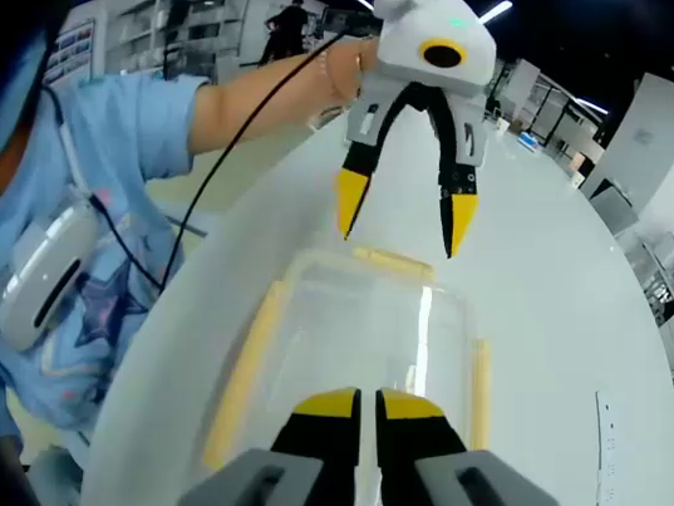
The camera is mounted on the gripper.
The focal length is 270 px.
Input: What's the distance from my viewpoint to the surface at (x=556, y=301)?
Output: 12 in
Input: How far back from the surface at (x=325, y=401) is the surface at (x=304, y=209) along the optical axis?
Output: 10 in
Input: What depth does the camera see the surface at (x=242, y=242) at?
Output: 11 in
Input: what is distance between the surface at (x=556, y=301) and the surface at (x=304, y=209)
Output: 16 in
